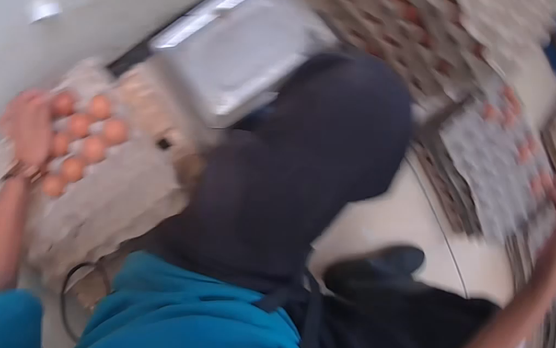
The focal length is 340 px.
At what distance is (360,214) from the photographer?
2.822 ft

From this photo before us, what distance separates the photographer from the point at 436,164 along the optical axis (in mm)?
749

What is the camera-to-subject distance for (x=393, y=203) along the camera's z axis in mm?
843

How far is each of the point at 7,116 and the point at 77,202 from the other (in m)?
0.180

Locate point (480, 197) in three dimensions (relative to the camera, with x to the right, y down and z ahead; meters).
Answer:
(0.465, 0.052, 0.659)

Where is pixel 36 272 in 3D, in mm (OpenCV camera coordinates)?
(-404, 177, 451)

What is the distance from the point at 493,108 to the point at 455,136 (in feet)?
0.465

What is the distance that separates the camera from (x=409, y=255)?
781 millimetres

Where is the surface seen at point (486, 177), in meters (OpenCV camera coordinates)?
(0.479, 0.009, 0.652)

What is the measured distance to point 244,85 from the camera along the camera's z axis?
0.653 m

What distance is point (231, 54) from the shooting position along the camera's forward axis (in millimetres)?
664

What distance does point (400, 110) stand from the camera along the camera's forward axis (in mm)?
348

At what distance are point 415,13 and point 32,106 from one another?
0.599 meters

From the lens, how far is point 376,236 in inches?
34.61

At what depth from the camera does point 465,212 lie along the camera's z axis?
732 millimetres
